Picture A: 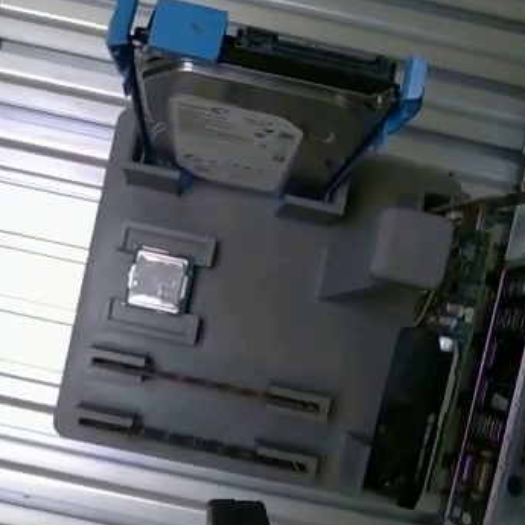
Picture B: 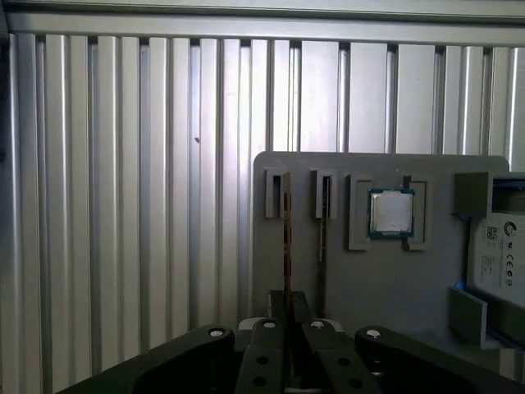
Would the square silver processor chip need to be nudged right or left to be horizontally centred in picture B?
left

